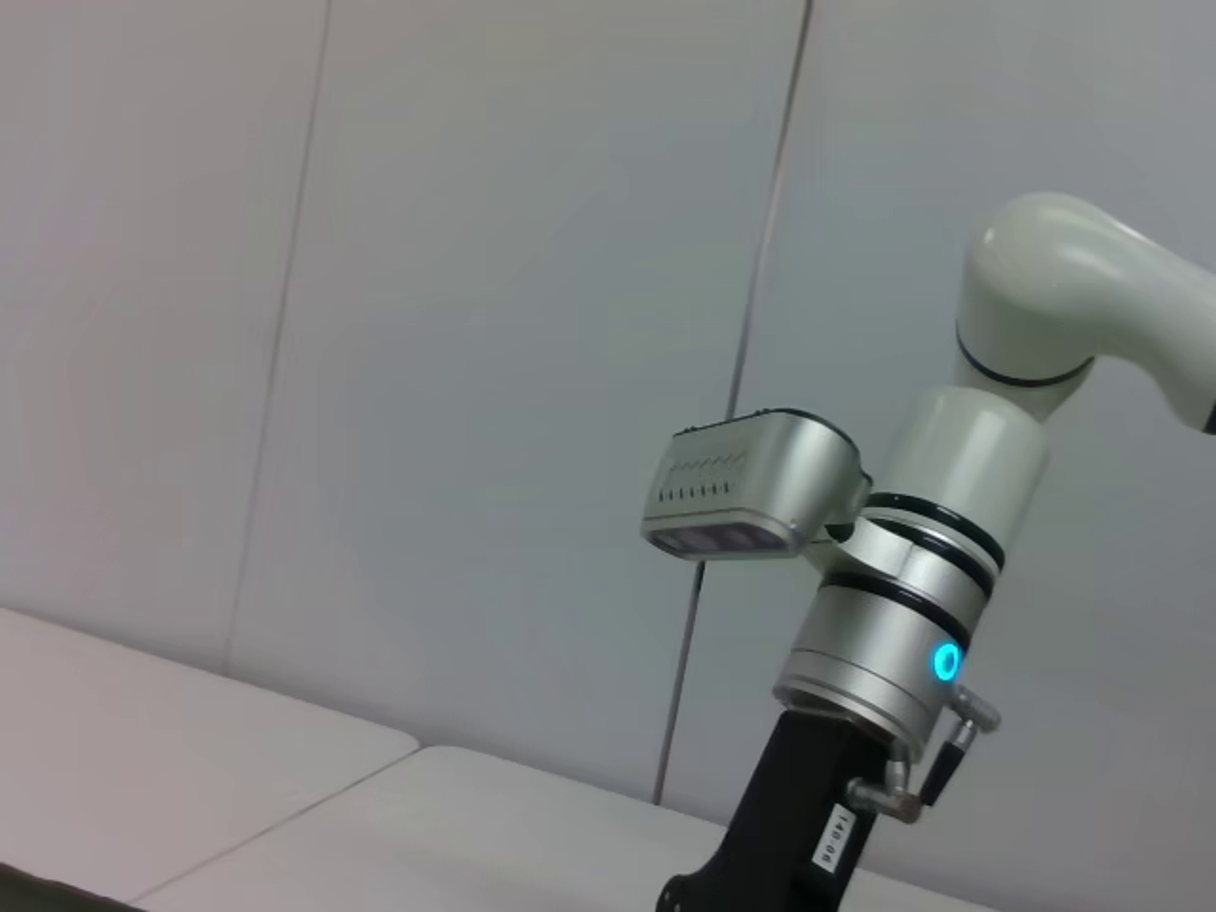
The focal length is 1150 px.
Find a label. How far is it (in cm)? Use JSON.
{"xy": [838, 831], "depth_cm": 44.0}
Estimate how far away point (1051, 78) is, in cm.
75.6
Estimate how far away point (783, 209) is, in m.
0.807
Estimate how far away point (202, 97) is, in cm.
94.0
